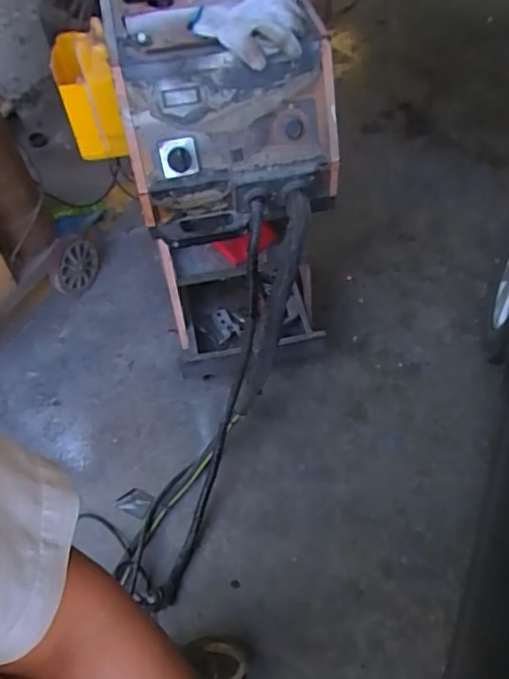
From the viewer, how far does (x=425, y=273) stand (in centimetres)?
173.2

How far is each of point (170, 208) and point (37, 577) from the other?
825 mm

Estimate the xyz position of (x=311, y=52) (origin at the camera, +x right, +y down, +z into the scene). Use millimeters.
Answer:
(98, -495, 965)

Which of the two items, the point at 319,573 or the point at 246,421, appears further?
the point at 246,421

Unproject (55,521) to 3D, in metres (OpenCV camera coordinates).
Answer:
(-0.111, 0.102, 0.309)

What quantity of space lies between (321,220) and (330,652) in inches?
46.13

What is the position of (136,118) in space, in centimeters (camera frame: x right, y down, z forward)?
(-19.5, -36.8, 93.6)

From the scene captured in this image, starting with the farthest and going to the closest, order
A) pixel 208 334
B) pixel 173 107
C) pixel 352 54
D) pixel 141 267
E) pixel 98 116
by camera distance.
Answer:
pixel 352 54
pixel 141 267
pixel 208 334
pixel 98 116
pixel 173 107

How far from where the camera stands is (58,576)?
30.1cm

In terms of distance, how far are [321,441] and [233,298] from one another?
1.477 ft

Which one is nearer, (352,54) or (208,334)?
(208,334)

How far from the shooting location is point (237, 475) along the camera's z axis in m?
1.380

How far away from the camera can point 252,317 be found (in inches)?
45.15

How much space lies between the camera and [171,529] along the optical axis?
4.339 ft

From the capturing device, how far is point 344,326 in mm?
1625

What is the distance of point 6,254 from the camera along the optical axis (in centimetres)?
156.1

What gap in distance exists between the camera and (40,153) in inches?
80.31

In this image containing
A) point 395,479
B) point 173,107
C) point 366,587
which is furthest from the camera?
point 395,479

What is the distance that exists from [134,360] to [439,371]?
870mm

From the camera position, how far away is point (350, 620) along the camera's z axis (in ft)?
3.980

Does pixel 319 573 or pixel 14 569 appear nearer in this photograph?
pixel 14 569

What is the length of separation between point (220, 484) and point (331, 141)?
2.737 feet

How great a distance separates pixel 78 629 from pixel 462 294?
1597mm
